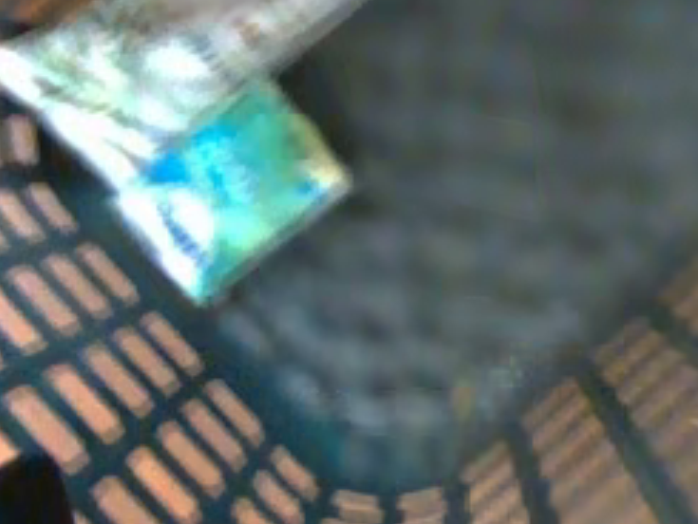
**Question:** camera to point (306,283) distance pls
Answer in millimetres. Reply in plain English.
**Answer:** Point (306,283) sits 378 mm from the camera.

**Question:** Find the distance between point (423,383) and the camera. Answer in millimetres. Reply in plain English.
**Answer:** Along the camera's viewing axis, point (423,383) is 375 mm out.

**Question:** camera to point (448,448) distance pls
Answer in millimetres. Reply in plain English.
**Answer:** Point (448,448) lies at roughly 373 mm from the camera.

**Question:** Say the depth of point (397,49). Answer in millimetres. Reply in plain English.
**Answer:** The distance between the lens and point (397,49) is 365 mm.

**Question:** Point (280,365): more than 660 mm from the lens or not? (yes/no)
**Answer:** No

